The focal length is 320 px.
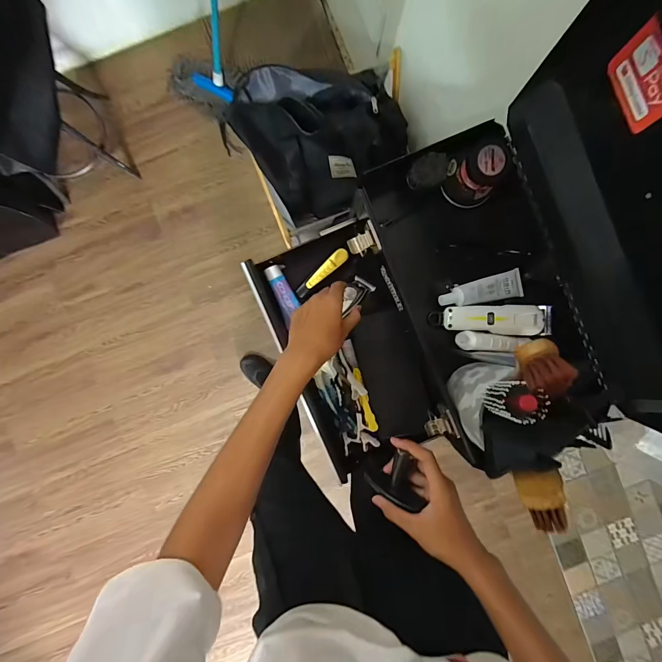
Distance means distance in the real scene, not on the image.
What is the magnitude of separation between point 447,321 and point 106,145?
157.8 cm

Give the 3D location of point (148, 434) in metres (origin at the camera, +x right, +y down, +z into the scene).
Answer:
(-0.789, 0.449, 1.385)

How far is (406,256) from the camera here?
1.735 feet

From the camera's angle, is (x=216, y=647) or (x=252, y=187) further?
(x=252, y=187)

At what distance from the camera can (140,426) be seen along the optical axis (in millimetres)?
1376

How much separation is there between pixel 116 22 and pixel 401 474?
1.923 m

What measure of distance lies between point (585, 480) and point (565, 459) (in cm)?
14.1

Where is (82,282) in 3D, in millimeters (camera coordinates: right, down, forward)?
(-1077, -210, 1388)

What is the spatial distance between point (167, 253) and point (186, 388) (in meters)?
0.579

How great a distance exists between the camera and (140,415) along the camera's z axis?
1.398 m

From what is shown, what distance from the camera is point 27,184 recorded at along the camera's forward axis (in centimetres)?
120.1

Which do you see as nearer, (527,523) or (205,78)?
(205,78)

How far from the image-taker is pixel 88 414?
1.434m

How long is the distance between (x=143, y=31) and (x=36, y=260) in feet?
3.485

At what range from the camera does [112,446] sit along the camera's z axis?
1450 millimetres

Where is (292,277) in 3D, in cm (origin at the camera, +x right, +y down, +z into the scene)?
(-6.8, -9.5, 56.7)

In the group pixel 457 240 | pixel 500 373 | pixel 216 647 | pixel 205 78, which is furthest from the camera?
pixel 205 78

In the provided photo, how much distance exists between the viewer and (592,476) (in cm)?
140.7

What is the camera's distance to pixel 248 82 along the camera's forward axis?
738 millimetres

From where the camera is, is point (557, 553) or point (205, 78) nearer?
point (205, 78)

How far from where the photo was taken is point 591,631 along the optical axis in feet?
4.888

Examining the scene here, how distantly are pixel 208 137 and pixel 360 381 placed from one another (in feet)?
4.202

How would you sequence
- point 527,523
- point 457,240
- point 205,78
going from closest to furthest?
point 457,240, point 205,78, point 527,523
